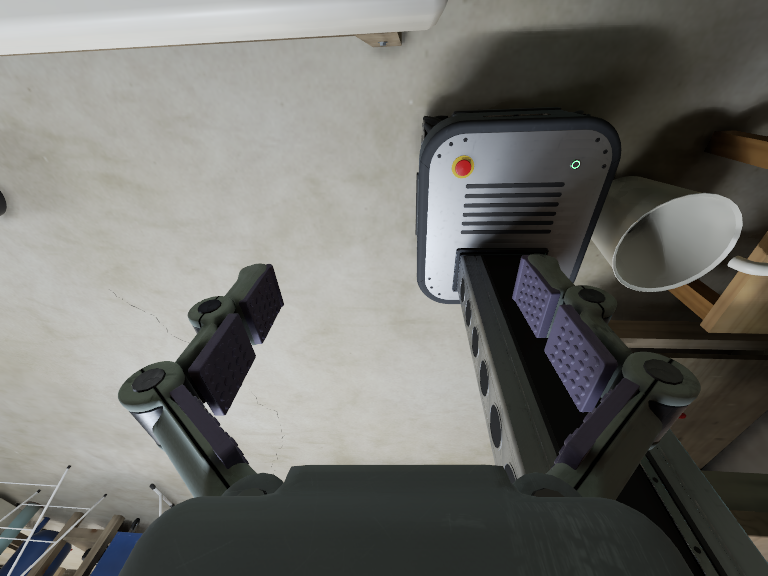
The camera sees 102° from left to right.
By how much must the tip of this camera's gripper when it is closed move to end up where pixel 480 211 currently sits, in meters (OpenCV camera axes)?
(0.218, -0.173, 0.577)

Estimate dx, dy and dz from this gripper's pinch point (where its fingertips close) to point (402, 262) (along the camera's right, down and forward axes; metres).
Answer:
(0.060, -0.086, 0.955)

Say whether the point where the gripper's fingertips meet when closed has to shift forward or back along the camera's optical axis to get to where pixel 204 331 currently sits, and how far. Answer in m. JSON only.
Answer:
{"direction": "back", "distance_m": 0.039}

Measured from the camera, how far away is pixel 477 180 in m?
0.678

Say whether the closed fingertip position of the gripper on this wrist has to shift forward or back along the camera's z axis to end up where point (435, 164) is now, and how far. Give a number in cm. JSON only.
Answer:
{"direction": "forward", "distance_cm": 52.5}

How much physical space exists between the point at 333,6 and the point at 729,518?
0.519 meters

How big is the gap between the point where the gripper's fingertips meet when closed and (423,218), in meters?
0.625

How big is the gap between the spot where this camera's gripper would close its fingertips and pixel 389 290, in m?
1.029

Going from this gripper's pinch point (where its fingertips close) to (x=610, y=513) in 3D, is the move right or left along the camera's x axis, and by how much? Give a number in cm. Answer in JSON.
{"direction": "right", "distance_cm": 2.6}

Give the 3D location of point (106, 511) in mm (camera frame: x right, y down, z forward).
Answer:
(-2502, 2015, 2791)

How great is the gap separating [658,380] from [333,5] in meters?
0.115

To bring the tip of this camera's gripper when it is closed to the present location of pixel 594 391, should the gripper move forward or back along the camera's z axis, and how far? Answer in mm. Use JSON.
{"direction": "back", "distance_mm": 52}

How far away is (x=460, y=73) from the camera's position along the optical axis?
77.2 cm

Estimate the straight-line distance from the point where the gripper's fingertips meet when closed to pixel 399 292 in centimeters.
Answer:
103.3

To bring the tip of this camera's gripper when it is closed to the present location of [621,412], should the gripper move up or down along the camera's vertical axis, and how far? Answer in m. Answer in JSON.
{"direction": "down", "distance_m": 0.032}

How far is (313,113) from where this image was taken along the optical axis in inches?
33.31

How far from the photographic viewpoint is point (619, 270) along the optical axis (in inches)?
33.61

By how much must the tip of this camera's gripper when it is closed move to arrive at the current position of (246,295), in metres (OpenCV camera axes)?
(-0.057, 0.007, -0.024)

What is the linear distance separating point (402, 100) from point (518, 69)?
29.0cm

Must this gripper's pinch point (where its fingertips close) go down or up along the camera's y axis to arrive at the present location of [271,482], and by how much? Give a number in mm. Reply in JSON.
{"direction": "down", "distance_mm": 42}
